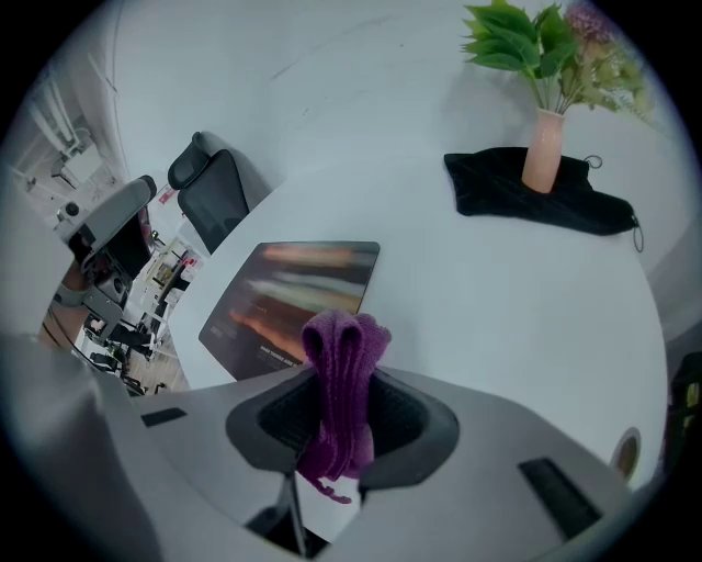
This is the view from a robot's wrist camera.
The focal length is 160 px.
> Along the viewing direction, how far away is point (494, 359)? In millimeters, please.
About 96 mm from the camera.
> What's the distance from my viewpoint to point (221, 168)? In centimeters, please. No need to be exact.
Point (221, 168) sits about 51 cm away.
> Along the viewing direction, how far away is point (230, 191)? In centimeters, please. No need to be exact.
About 58 cm.
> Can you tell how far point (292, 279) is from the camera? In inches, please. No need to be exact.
Somewhere near 8 in.
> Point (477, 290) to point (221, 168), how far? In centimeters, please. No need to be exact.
Somewhere around 90 cm.
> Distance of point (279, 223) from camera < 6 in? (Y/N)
N
